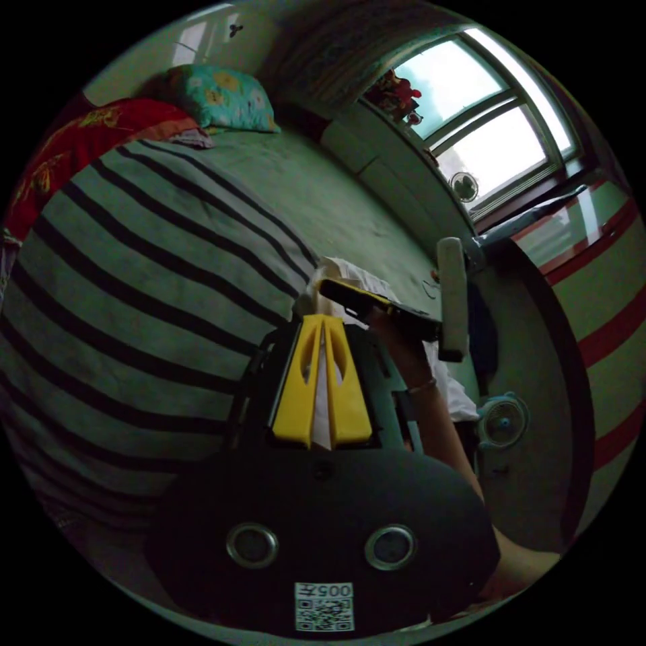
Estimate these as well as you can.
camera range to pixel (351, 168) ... 102.1 cm
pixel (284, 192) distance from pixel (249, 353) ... 47.5 cm
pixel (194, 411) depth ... 11.3 cm
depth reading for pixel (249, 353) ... 16.3 cm
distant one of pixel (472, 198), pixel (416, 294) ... Pixel (472, 198)
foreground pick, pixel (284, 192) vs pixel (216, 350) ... Pixel (216, 350)
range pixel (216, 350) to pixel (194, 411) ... 5.0 cm
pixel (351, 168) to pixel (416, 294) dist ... 100.4 cm
